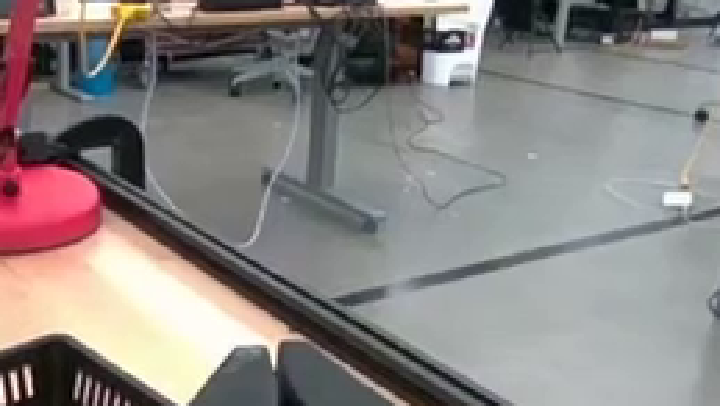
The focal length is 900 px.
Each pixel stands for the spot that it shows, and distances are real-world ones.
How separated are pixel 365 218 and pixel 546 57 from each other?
2942 mm

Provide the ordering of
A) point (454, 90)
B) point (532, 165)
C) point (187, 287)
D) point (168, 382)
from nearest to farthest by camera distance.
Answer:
point (168, 382), point (187, 287), point (532, 165), point (454, 90)

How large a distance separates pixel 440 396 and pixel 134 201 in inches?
12.50

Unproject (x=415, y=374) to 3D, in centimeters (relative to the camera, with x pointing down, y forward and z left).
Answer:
(8.7, 47.4, -2.6)

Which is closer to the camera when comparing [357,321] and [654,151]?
[357,321]

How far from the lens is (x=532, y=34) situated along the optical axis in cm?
595.8

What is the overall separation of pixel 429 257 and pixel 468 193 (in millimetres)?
685

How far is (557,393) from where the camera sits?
2145 millimetres

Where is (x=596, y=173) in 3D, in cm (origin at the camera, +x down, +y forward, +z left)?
(-11.3, 384.0, -90.6)

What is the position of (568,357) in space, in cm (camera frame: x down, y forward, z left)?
(37.5, 232.9, -48.9)

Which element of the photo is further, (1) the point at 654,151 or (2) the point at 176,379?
(1) the point at 654,151

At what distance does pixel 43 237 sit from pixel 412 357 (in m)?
0.281

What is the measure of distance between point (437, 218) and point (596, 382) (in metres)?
1.080

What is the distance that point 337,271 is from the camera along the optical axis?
270.8 centimetres

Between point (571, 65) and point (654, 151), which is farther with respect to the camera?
point (571, 65)

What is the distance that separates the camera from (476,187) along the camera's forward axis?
3.574 m

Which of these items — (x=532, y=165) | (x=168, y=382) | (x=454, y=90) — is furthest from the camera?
(x=454, y=90)

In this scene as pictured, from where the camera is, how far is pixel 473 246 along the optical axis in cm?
297.1

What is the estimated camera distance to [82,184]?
0.670 meters

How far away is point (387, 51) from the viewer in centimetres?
448.2

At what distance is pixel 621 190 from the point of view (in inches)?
144.03

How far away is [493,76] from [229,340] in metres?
5.081

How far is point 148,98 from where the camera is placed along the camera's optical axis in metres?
4.280
